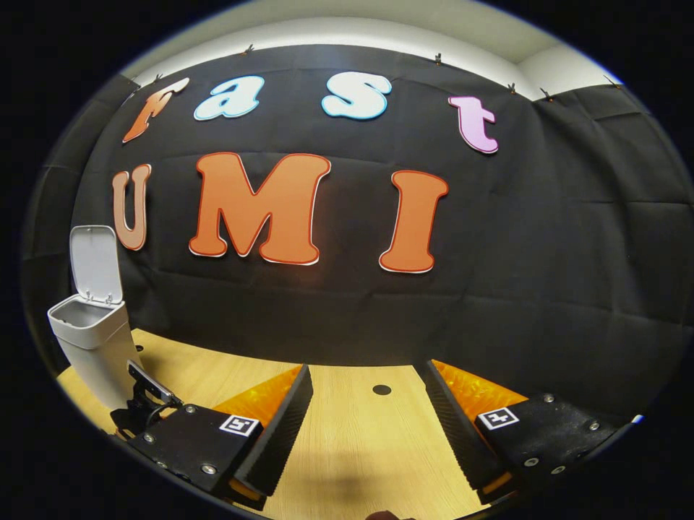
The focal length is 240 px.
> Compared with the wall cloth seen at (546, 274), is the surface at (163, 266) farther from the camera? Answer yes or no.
no
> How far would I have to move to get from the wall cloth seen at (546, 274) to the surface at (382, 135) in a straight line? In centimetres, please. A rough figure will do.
about 77 cm
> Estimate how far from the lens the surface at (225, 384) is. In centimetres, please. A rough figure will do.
about 48 cm
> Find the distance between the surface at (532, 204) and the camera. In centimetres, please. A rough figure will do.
about 58 cm
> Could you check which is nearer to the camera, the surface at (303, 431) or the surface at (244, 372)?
the surface at (303, 431)
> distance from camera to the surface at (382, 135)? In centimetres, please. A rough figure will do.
about 52 cm
